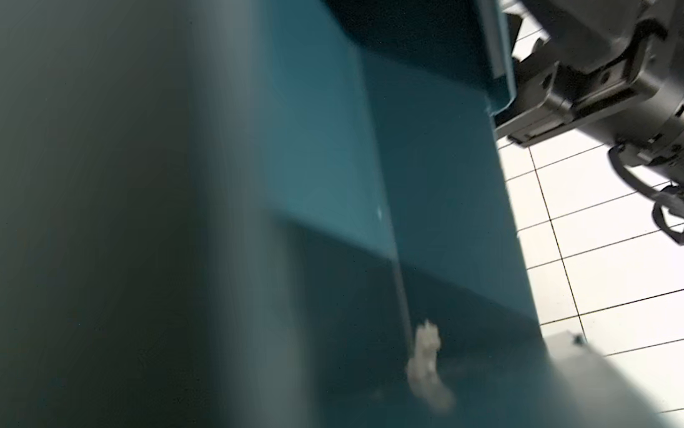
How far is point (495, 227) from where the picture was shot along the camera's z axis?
0.529 ft

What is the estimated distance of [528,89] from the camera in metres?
0.187

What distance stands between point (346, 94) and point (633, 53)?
110 mm

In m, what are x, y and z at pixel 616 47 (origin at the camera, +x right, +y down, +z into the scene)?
(0.096, -0.054, 0.144)

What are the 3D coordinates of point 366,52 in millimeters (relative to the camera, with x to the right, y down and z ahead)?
(12, -61, 181)

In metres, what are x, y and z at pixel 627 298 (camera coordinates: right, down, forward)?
(0.402, 0.111, 0.544)

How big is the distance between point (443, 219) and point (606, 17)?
3.34 inches

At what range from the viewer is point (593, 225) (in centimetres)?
58.9

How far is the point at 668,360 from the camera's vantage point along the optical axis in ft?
1.648

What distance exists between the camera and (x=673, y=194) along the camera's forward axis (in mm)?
212

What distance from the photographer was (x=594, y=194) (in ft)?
1.966

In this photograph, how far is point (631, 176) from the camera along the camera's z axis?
215 millimetres

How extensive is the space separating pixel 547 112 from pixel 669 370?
52.3 cm

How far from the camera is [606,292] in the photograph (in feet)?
1.831

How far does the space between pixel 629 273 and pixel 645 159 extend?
453 mm

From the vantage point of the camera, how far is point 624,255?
1.838 feet

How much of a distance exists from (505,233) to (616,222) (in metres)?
0.534
